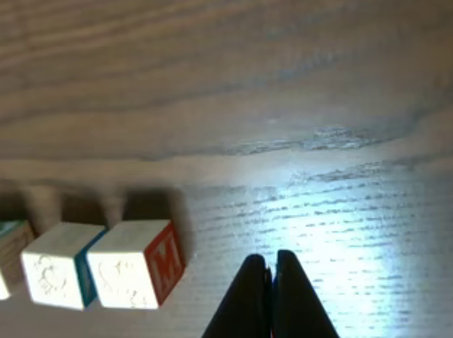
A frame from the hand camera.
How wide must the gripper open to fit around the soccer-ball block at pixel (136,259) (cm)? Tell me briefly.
To fit around the soccer-ball block at pixel (136,259), the fingers should spread 4.3 centimeters.

